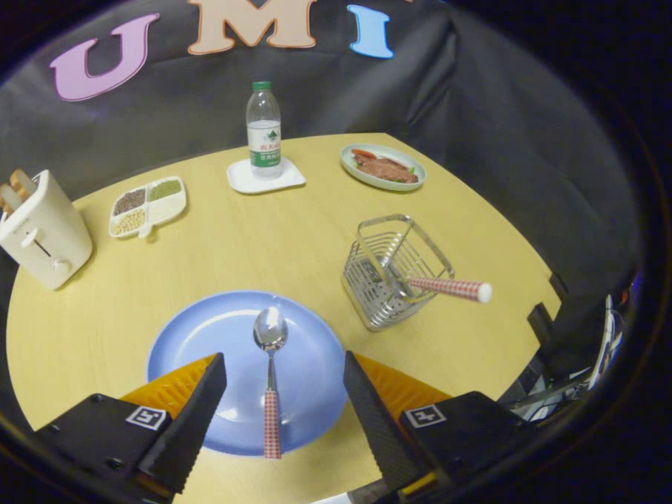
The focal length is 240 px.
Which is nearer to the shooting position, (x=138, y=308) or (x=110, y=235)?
(x=138, y=308)

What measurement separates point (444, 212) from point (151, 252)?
54.2 centimetres

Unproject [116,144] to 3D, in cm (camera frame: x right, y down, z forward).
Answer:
(-52.9, -33.6, 36.2)

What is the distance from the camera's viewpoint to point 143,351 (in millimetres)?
194

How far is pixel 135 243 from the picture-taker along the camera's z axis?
297 millimetres

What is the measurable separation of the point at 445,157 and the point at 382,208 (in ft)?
2.448

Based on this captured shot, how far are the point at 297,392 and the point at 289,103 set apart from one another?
0.729 m

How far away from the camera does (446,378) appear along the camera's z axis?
0.773 ft

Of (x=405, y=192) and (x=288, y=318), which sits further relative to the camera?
(x=405, y=192)

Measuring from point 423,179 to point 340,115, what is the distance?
38.8 cm

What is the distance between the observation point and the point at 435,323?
0.288 metres

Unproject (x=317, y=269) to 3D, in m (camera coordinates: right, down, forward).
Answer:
(-0.024, 0.027, 0.322)

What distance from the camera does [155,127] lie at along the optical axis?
0.402 meters

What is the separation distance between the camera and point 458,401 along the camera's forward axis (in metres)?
0.072

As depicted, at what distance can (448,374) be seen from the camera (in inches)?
9.42

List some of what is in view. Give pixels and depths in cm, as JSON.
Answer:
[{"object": "pale wooden desk", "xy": [122, 313], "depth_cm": 21.7}]

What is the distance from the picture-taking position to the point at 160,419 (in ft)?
0.158

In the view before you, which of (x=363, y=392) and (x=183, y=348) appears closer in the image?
(x=363, y=392)
